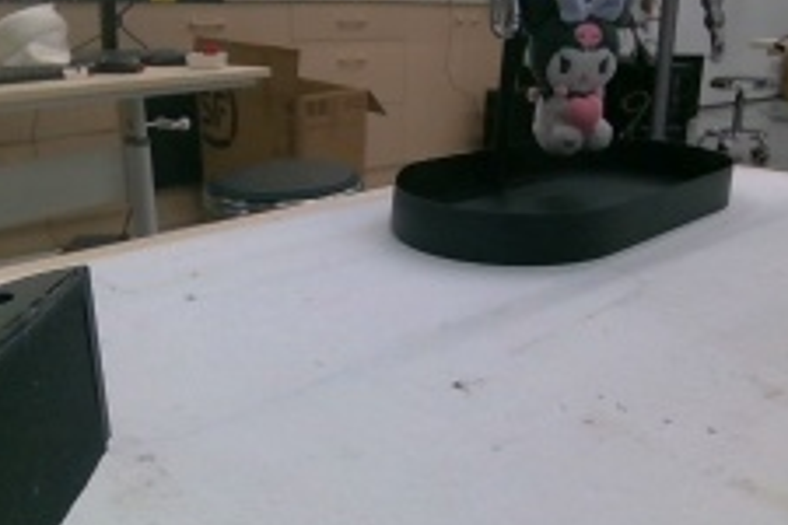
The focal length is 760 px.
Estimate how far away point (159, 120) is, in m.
2.32
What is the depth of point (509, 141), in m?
0.58
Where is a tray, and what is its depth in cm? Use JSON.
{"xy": [495, 194], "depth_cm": 57.5}
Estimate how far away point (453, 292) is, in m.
0.38
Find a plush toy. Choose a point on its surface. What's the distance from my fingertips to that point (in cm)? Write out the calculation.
Where the fingertips would meet: pixel (454, 308), depth ≈ 11.4 cm
Plush toy: pixel (572, 19), depth ≈ 51.5 cm
Forward = object depth - fingertip depth = 51.5 - 11.4 = 40.1 cm
Right of the fingertips ≈ 11.4 cm
Down from the fingertips ≈ -17.0 cm
Straight-line distance = sqrt(forward^2 + right^2 + down^2) = sqrt(40.1^2 + 11.4^2 + (-17.0)^2) = 45.0 cm
